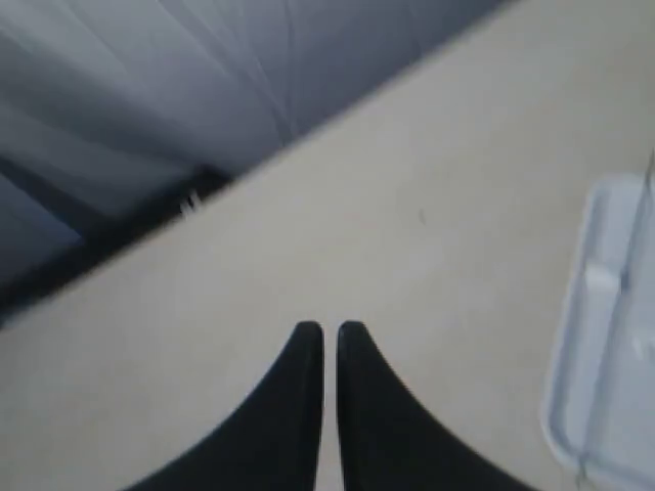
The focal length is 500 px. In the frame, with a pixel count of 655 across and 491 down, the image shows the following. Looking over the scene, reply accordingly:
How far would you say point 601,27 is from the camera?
0.65 m

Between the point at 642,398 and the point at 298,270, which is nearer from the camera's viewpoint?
the point at 642,398

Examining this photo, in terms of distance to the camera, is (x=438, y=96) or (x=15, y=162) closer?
(x=438, y=96)

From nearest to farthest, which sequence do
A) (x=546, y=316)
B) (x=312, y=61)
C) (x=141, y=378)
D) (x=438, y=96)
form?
(x=546, y=316)
(x=141, y=378)
(x=438, y=96)
(x=312, y=61)

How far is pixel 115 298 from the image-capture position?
2.236 feet

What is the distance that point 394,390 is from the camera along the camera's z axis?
0.09 metres

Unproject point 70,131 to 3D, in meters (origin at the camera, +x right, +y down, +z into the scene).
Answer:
(-0.399, -0.142, 0.793)

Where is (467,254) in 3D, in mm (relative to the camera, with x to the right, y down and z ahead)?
(148, 33, 527)

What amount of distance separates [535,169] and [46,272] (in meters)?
0.96

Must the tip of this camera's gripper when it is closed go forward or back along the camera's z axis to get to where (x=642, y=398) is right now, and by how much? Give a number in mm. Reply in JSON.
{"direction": "forward", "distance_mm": 279}

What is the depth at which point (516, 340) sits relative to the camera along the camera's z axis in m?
0.46

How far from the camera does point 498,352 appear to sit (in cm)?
46.0

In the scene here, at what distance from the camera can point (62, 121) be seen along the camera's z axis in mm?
774

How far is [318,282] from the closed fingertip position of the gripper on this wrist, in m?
0.46

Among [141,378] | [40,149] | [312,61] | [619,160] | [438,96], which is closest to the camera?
[619,160]

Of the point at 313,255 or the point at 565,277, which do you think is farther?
the point at 313,255

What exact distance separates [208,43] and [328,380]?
0.48 m

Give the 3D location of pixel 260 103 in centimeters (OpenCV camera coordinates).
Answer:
(-10.3, -18.8, 79.6)

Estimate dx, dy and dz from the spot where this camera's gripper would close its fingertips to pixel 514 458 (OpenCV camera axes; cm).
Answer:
(14.9, 15.7, 28.7)

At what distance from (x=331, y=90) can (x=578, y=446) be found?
0.60 metres

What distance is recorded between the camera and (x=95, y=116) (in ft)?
2.53

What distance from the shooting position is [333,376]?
1.642 feet

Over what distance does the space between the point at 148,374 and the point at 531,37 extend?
0.65 m

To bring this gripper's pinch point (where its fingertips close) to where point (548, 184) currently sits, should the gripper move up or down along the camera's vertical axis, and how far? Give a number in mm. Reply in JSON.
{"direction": "up", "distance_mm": 73}

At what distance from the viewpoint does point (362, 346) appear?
102 millimetres

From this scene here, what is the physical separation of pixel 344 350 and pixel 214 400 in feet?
1.57

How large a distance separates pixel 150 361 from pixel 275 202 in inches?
9.82
